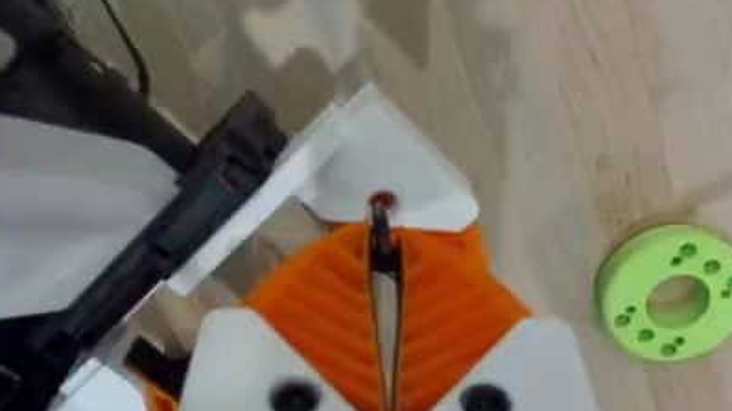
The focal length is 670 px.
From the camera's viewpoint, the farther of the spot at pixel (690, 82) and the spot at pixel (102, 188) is the spot at pixel (690, 82).
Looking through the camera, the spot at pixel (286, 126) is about 15 in away.
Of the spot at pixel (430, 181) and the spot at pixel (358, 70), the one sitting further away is the spot at pixel (358, 70).
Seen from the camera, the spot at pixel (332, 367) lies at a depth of 6 in.
